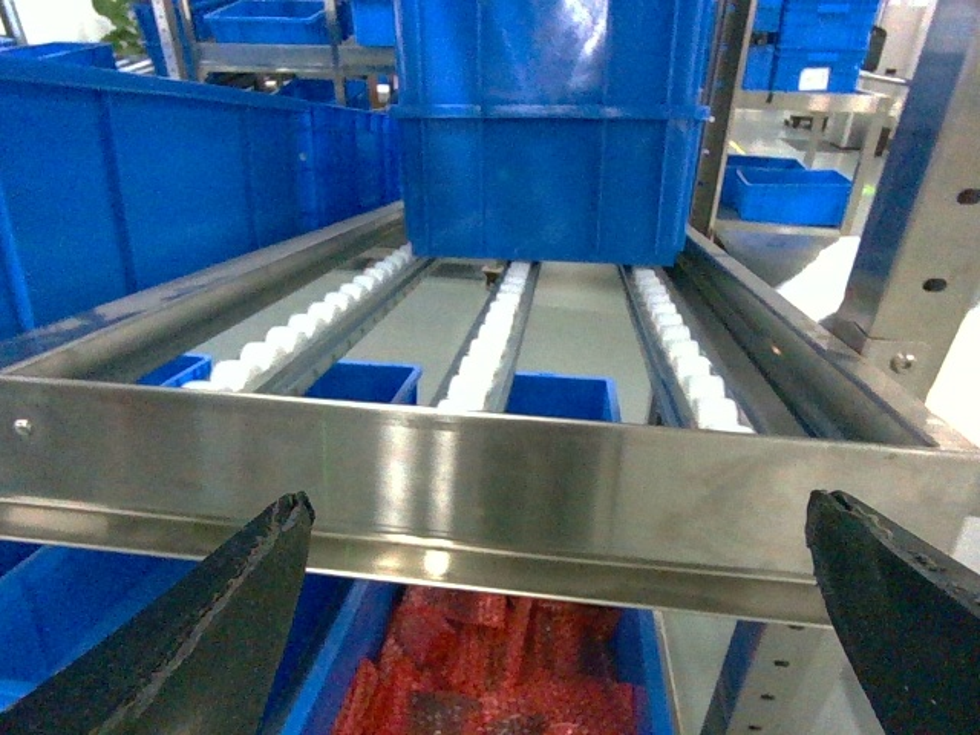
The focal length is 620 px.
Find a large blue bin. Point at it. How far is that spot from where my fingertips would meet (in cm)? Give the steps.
Where the fingertips would meet: pixel (553, 519), depth ≈ 10.1 cm
Large blue bin: pixel (545, 152), depth ≈ 67.2 cm
Ahead = object depth - fingertip depth = 67.2 - 10.1 = 57.1 cm
Right of the fingertips ≈ 4.2 cm
Down from the fingertips ≈ -27.4 cm
Total distance = sqrt(ahead^2 + right^2 + down^2) = sqrt(57.1^2 + 4.2^2 + (-27.4)^2) = 63.5 cm
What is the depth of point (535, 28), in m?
0.630
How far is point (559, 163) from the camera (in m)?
0.675
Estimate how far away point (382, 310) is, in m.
0.624
